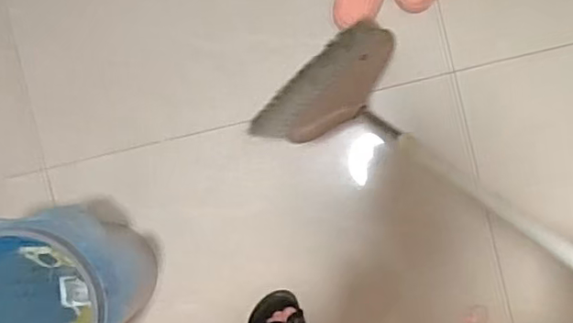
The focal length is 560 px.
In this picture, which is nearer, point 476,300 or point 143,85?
point 476,300

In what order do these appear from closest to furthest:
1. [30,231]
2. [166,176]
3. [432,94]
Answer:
[30,231], [432,94], [166,176]

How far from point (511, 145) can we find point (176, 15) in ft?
2.250

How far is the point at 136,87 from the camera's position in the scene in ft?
3.758

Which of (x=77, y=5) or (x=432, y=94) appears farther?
(x=77, y=5)

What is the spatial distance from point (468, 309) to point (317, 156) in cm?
41.1

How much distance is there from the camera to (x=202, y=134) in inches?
44.01

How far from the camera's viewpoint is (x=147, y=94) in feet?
3.748

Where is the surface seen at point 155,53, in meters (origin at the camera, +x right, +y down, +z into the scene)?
(-0.243, -0.206, 1.133)

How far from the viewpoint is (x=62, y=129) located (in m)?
1.154

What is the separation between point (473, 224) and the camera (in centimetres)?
101.3

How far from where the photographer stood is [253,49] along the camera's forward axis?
1.079m

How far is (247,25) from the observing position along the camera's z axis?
1.080 metres

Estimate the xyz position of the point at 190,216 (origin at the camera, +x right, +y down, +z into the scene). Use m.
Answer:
(-0.179, 0.106, 1.131)

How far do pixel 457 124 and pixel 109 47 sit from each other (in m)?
0.679

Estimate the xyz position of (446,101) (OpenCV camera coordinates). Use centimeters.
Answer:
(30.2, -11.3, 102.3)

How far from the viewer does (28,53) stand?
3.755ft

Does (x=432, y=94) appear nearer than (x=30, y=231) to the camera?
No

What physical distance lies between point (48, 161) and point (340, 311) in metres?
0.624

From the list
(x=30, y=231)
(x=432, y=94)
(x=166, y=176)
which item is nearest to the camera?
(x=30, y=231)

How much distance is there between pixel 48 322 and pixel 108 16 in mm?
573

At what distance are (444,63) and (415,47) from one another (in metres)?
0.063

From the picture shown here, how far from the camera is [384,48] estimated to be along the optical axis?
909 mm
